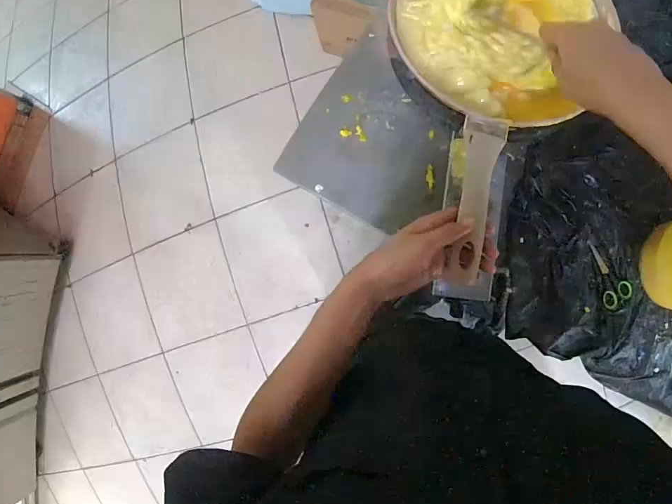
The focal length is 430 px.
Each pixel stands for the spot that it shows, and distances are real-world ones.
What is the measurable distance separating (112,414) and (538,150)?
169.6 cm

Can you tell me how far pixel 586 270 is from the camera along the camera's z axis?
619 mm

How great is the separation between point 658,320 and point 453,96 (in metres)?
0.540

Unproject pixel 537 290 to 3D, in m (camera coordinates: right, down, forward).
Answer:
(0.317, 0.062, 0.629)

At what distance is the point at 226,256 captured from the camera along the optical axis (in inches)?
60.83

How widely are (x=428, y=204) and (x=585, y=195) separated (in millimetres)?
268

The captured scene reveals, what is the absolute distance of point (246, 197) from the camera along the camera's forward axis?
5.084ft

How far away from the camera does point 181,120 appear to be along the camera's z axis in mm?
1512

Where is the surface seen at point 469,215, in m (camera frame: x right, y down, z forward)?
(0.140, -0.039, 0.440)

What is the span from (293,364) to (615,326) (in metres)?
0.539

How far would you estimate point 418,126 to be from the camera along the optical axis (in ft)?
2.205

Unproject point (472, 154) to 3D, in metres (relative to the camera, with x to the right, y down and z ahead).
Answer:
(0.147, -0.109, 0.452)

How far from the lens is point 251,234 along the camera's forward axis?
1.548 metres

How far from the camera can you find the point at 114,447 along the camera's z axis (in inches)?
56.94

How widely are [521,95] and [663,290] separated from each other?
17.98 inches

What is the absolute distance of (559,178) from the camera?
0.636m

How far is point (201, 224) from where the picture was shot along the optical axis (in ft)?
5.101
